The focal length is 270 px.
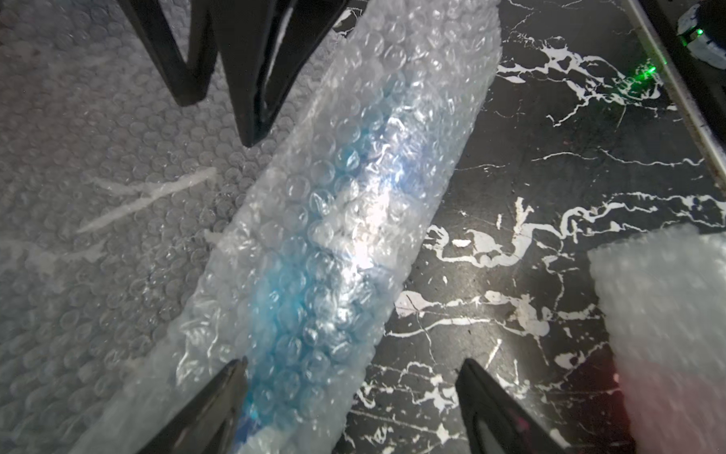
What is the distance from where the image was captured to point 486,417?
8.3cm

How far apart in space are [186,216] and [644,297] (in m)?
0.236

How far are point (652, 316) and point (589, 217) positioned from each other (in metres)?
0.082

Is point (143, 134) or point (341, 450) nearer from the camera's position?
point (341, 450)

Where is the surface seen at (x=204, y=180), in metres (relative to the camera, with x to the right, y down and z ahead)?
(-0.097, -0.027, 0.162)

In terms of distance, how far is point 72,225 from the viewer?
0.145 metres

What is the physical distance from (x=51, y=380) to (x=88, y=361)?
1.6 centimetres

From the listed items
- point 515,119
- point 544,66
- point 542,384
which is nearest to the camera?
point 542,384

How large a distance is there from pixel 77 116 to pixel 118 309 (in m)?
0.121

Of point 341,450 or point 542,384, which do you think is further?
point 542,384

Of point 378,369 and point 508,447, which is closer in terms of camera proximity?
point 508,447

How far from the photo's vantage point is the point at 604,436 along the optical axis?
0.150 metres

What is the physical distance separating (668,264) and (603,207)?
9.0 centimetres

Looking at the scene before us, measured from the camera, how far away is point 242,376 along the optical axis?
0.283ft

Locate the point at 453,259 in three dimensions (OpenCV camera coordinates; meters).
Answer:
(0.055, 0.018, 0.168)

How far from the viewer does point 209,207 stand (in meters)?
0.157

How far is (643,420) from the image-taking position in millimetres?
137

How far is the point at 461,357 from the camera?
0.499 feet

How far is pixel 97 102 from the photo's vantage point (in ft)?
0.551

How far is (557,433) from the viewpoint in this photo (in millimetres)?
148

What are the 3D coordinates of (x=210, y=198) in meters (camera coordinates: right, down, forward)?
(-0.091, -0.016, 0.159)

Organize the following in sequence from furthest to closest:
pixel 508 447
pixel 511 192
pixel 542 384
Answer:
pixel 511 192 → pixel 542 384 → pixel 508 447

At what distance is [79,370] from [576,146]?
332 millimetres
